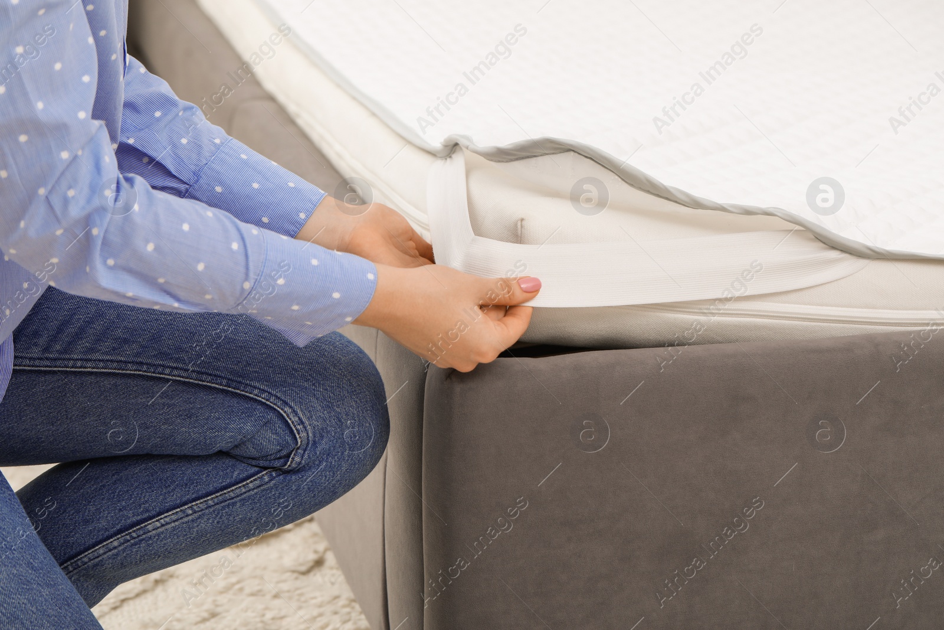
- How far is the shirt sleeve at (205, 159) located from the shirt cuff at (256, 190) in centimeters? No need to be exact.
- 5 cm
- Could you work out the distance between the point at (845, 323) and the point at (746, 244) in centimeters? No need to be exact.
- 11 cm
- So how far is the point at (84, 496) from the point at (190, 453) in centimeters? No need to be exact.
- 9 cm
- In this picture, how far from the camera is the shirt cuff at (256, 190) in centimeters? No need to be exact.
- 93 cm
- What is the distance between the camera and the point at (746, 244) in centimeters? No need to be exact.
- 87 cm
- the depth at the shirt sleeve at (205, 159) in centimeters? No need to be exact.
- 92 cm
